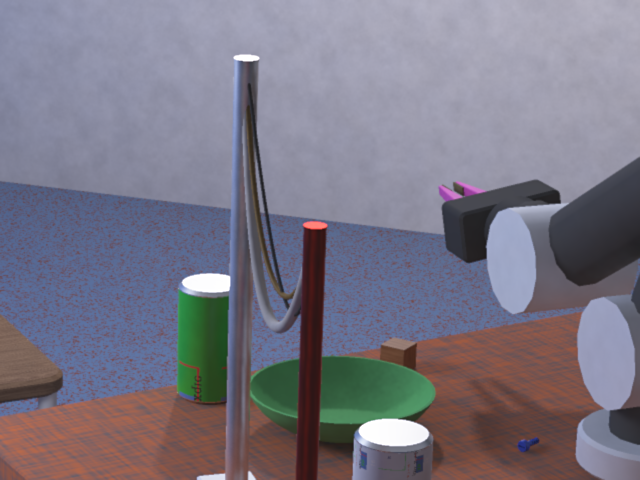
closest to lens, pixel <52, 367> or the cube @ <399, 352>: The cube @ <399, 352>.
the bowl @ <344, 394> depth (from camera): 6.8ft.
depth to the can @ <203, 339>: 6.7ft.
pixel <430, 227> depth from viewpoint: 17.7ft.
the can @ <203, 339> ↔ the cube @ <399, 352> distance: 0.8ft.
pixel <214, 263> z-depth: 16.6ft.
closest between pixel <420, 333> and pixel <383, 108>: Pixel <420, 333>.
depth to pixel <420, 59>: 17.3ft.
